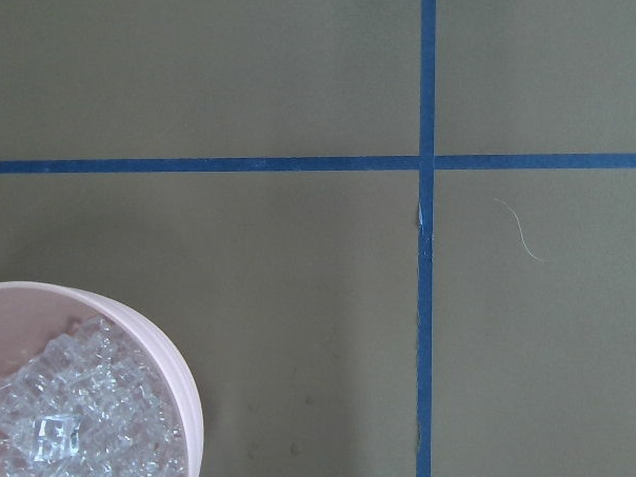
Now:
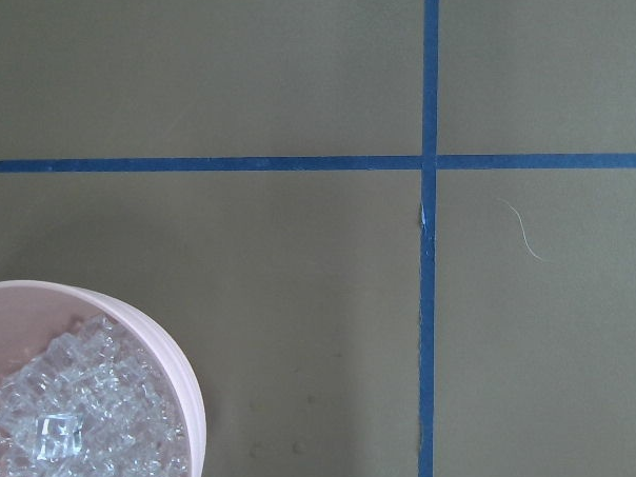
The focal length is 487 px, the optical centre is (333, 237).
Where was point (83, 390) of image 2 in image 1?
[80, 391]
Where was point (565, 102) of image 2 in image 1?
[563, 102]
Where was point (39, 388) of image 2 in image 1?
[36, 389]
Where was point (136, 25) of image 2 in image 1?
[133, 26]
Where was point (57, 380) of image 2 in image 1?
[54, 381]
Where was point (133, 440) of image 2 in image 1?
[130, 441]
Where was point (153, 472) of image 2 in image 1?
[150, 473]
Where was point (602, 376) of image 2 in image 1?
[600, 376]
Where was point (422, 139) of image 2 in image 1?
[420, 139]
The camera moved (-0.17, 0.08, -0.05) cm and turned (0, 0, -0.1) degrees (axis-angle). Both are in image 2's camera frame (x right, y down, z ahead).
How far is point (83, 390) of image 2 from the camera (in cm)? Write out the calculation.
Same point in image 1: (80, 391)
Lens distortion: small
Without the rotation = (80, 391) rotated by (0, 0, 0.1) degrees = (80, 391)
Shift in x = 80 − 83 = -3 px, too small to triangulate
Depth ≈ 32.0 cm
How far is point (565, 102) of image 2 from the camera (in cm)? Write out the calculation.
Same point in image 1: (563, 102)
Lens distortion: small
Without the rotation = (563, 102) rotated by (0, 0, 0.1) degrees = (563, 102)
Shift in x = 563 − 565 = -2 px, too small to triangulate
Depth ≈ 33.8 cm
